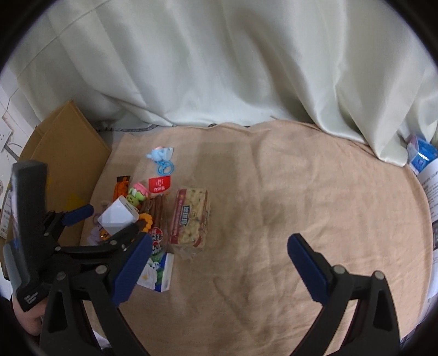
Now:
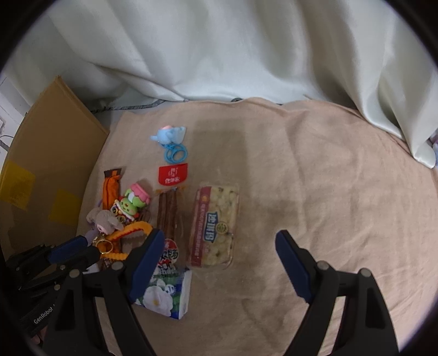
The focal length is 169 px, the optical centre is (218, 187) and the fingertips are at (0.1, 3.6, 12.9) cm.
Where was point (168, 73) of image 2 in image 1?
[159, 104]
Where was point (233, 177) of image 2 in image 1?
[208, 184]
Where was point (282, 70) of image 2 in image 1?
[251, 96]
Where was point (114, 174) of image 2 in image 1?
[124, 179]
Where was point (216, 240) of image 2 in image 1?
[188, 224]
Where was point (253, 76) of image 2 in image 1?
[228, 103]
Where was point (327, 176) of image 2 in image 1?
[282, 180]
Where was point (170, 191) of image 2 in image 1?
[158, 196]
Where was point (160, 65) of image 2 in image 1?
[153, 97]
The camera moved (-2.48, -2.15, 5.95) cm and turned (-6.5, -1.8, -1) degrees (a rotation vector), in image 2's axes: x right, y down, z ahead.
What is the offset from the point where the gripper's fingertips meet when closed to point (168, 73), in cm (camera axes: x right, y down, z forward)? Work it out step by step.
Same point in image 1: (159, 104)
Lens distortion: too large to triangulate
Estimated depth ≈ 20.2 cm
Right of the camera ≈ -7.5 cm
Down from the camera ≈ -16.9 cm
Offset = (right, down, depth) − fingertips = (-7.5, -16.9, 20.2) − (0.1, 3.6, 12.9) = (-7.6, -20.5, 7.3) cm
Between the fingers? no
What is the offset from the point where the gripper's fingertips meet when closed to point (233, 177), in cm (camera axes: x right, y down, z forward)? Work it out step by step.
Same point in image 1: (208, 184)
Lens distortion: small
Corrected for the turn = (208, 184) rotated by (6.5, 1.8, 1) degrees = (213, 165)
Disparity in x = 213 − 233 = -20 px
Pixels from centre = 213 − 218 = -5 px
Depth = (focal length × move right − pixels from centre × move ahead) ÷ disparity = (169 × (-2.48) − (-5) × 5.95) ÷ (-20) = (-419.12 − (-29.75)) ÷ (-20) = -389.37 ÷ (-20) = 19.5 cm
Right of the camera = (x − centre x) × depth ÷ focal length = (233 − 218) × 19.5 ÷ 169 = 1.7 cm
Down from the camera = (y − centre y) × depth ÷ focal length = (177 − 187) × 19.5 ÷ 169 = -1.2 cm
Offset = (right, down, depth) − fingertips = (1.7, -1.2, 19.5) − (0.1, 3.6, 12.9) = (1.6, -4.8, 6.6) cm
Between the fingers? no
